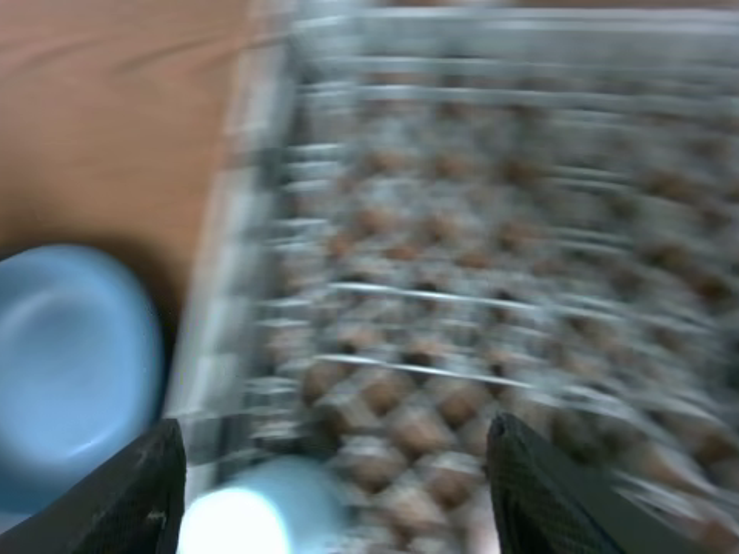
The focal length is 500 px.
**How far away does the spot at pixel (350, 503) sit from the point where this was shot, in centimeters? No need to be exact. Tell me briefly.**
Measured from the camera, the spot at pixel (350, 503) is 34 centimeters away.

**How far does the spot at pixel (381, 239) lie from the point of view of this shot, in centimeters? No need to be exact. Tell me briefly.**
The z-distance from the camera to the spot at pixel (381, 239) is 38 centimeters.

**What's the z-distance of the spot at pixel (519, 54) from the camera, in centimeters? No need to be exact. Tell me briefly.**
Relative to the camera, the spot at pixel (519, 54) sits at a depth of 38 centimeters.

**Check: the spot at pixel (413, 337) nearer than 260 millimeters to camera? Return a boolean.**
false

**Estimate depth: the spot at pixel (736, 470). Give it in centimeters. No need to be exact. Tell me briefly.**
In camera coordinates, the spot at pixel (736, 470) has a depth of 31 centimeters.

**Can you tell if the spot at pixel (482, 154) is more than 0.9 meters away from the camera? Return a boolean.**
false

